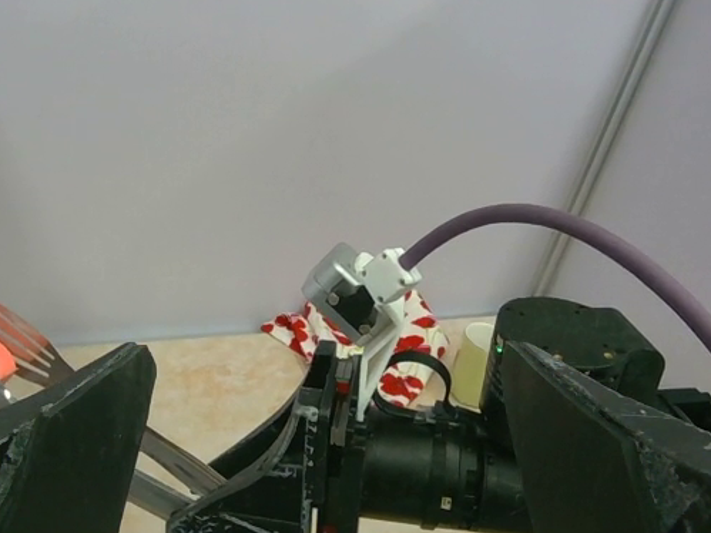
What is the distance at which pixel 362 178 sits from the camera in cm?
96.5

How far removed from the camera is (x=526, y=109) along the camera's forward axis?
1033mm

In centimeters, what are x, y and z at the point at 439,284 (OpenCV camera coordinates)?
(15.5, 3.4, 116.1)

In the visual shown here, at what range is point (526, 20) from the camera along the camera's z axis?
945 millimetres

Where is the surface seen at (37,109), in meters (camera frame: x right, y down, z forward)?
(-0.378, -0.187, 0.713)

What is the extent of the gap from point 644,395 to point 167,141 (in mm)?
682

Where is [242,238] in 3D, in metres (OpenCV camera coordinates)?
(-0.172, -0.042, 0.928)

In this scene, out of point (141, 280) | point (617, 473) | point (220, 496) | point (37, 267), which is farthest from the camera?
point (141, 280)

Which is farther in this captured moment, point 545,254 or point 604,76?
point 545,254

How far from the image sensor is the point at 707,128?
3.198 feet

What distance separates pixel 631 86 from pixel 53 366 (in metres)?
1.039

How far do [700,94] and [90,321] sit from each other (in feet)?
3.258

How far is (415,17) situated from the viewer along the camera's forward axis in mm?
864

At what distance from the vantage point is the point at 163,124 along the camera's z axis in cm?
78.7

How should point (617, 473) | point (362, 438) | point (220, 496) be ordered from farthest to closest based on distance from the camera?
point (220, 496)
point (362, 438)
point (617, 473)

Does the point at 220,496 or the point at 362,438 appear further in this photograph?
the point at 220,496

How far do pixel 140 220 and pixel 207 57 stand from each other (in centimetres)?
23.8

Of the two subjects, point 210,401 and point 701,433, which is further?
point 210,401

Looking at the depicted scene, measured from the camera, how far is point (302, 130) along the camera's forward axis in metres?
0.879

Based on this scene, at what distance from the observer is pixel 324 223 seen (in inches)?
38.45

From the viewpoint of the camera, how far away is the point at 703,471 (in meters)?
0.076

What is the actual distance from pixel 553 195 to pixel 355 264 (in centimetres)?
96.2

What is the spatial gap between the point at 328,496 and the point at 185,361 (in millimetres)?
648
